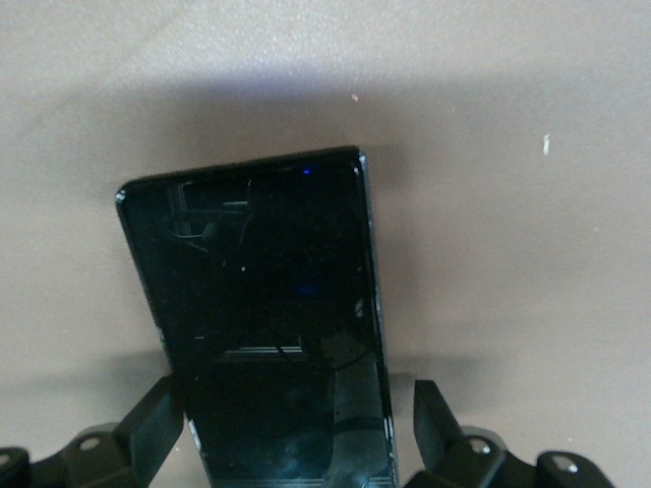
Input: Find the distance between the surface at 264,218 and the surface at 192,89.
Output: 39 millimetres
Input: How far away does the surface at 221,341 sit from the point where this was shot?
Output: 124 millimetres
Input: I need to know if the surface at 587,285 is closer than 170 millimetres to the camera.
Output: yes
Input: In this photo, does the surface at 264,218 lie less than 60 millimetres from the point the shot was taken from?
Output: no
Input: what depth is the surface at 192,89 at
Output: 105 millimetres
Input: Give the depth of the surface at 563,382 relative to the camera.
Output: 148 millimetres
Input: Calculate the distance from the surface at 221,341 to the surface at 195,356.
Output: 10 millimetres
